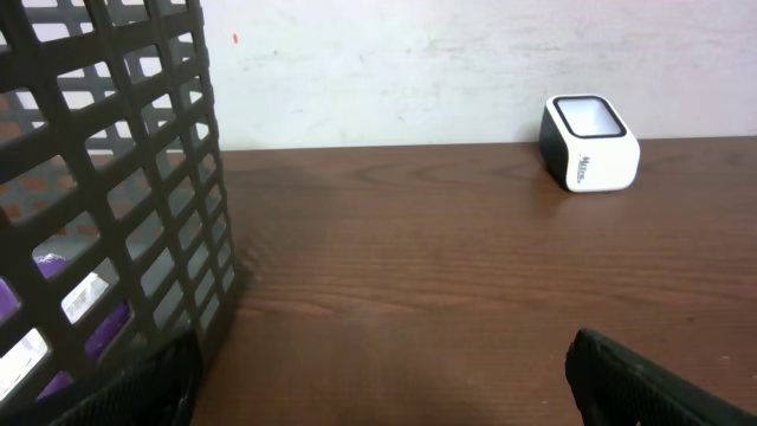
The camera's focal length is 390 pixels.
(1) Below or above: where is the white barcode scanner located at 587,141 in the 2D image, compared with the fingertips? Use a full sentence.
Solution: In the 2D image, the white barcode scanner located at 587,141 is above the fingertips.
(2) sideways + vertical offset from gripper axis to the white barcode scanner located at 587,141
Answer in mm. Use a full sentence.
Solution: To line the gripper up with the white barcode scanner located at 587,141 in its own frame, it should move 243 mm right and 50 mm down.
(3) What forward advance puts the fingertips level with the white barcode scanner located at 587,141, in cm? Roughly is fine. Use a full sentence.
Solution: In the gripper's forward direction, the gap from the tips to the white barcode scanner located at 587,141 measures 37 cm.
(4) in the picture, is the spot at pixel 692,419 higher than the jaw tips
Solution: No.
